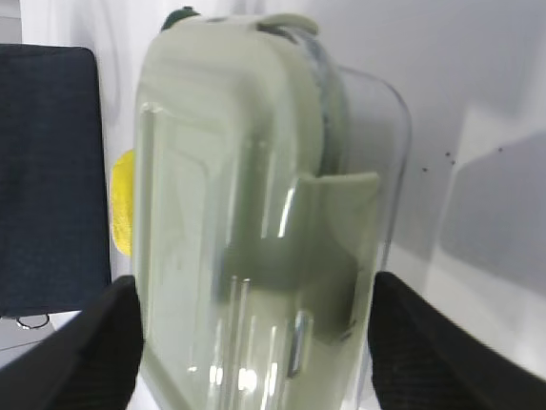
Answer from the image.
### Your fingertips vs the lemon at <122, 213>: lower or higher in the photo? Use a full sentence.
In the photo, the fingertips appear lower than the lemon at <122, 213>.

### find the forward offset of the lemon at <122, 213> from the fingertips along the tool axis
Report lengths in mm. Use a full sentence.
The fingertips would draw even with the lemon at <122, 213> after a forward move of 126mm.

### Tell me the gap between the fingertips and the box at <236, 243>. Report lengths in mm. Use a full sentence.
The distance separating the box at <236, 243> from the fingertips is 30mm.

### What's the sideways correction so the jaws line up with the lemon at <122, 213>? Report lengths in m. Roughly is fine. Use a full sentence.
Relative to the jaws, the side-to-side position of the lemon at <122, 213> is 0.07m to the left.

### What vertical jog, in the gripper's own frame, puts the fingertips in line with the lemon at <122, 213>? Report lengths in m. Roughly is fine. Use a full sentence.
For the arm to point straight at the lemon at <122, 213>, its up/down shift in the end effector's frame is 0.03m down.

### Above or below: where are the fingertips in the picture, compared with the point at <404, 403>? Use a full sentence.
The fingertips appear above the point at <404, 403> in the picture.

